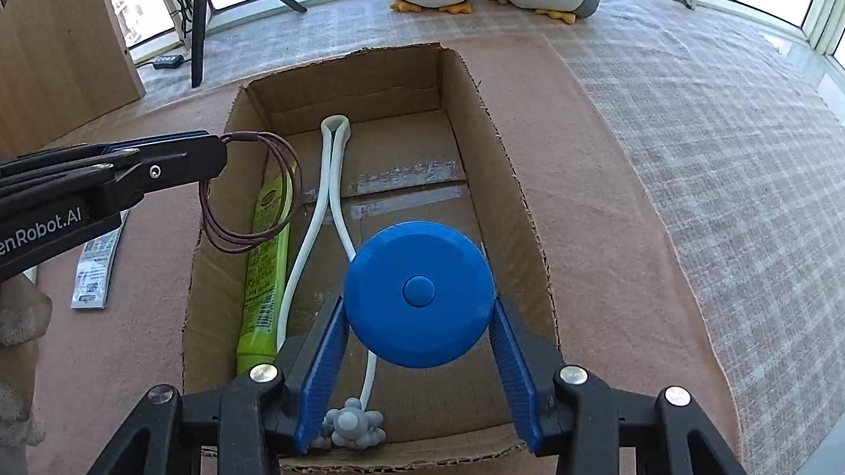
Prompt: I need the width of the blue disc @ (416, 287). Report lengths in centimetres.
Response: About 5 centimetres

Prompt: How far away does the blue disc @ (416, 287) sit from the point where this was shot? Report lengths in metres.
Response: About 0.11 metres

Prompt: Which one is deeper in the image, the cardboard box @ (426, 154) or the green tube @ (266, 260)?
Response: The cardboard box

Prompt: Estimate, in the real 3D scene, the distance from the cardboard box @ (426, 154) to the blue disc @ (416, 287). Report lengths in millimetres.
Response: About 172 millimetres

